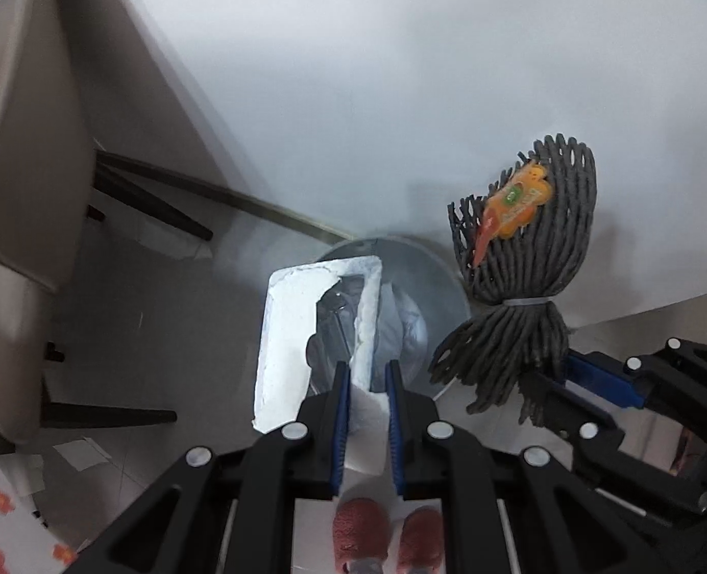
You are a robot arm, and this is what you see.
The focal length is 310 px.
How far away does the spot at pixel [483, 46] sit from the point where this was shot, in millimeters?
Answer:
Roughly 148 mm
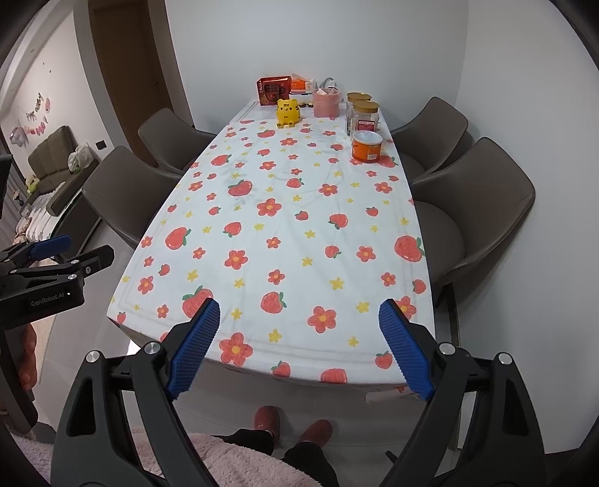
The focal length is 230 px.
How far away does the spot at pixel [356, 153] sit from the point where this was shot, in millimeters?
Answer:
Roughly 707 mm
